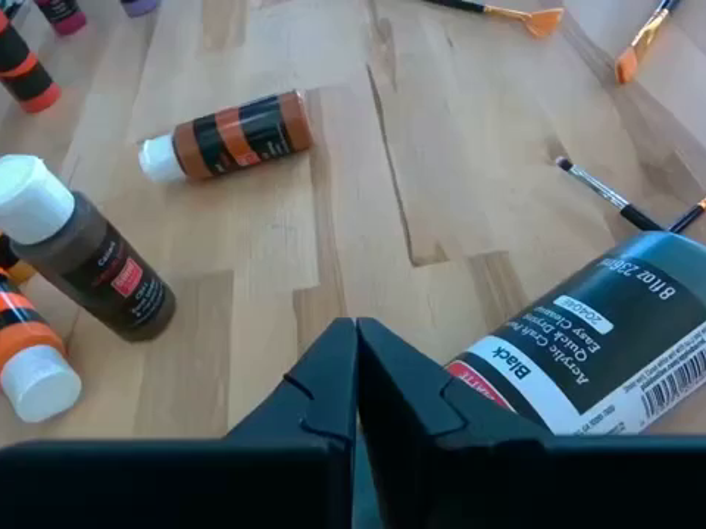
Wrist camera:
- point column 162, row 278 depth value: 0.248 m
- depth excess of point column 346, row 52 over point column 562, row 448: 0.298 m
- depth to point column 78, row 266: 0.178 m
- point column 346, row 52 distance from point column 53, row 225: 0.240 m
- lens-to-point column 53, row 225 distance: 0.165 m
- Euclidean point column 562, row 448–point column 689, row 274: 0.138 m
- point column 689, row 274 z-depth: 0.146 m
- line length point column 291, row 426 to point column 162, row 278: 0.210 m
